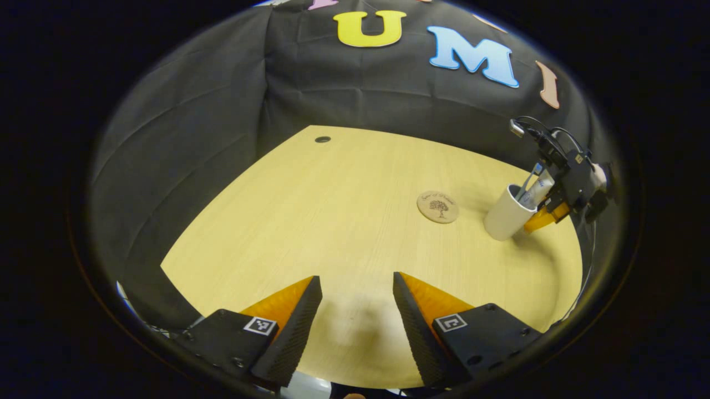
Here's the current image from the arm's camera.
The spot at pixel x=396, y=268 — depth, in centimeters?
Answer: 27.3
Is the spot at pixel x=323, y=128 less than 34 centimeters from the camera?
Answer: No.
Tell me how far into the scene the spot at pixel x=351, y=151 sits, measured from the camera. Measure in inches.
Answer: 21.7
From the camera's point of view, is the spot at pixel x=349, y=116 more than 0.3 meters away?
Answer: Yes.
